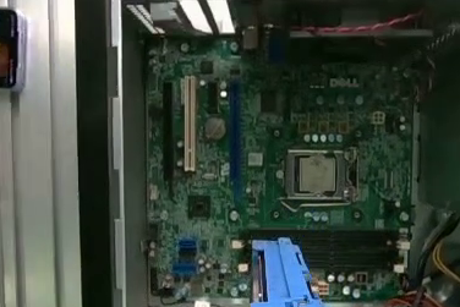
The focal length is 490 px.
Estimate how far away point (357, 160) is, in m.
0.443
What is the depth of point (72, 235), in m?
0.478
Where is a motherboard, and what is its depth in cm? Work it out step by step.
Pixel: (273, 144)
Opposite edges: (148, 165), (411, 172)
Apparent size = sqrt((411 - 148)**2 + (172 - 165)**2) = 263 px
Physical size ~ 24.4 cm
Distance from the camera = focal length * physical size / apparent size = 490 * 24.4 / 263 = 45.5 cm
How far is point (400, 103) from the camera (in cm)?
44.0
